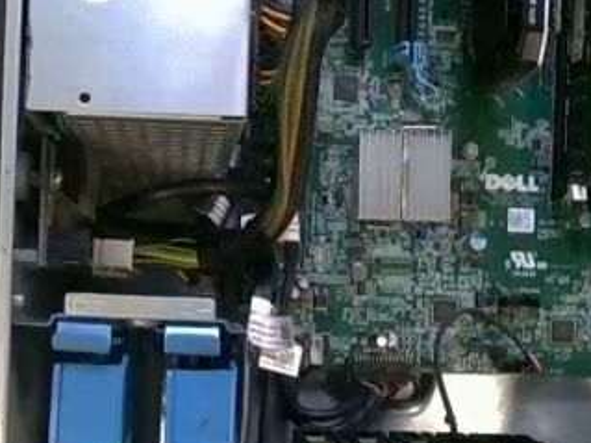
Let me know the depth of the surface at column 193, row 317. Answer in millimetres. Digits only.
213
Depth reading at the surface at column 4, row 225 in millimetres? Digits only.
194
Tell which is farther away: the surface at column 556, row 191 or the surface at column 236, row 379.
surface at column 556, row 191
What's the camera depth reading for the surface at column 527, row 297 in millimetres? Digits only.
367
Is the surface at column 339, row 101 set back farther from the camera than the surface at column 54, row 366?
Yes.
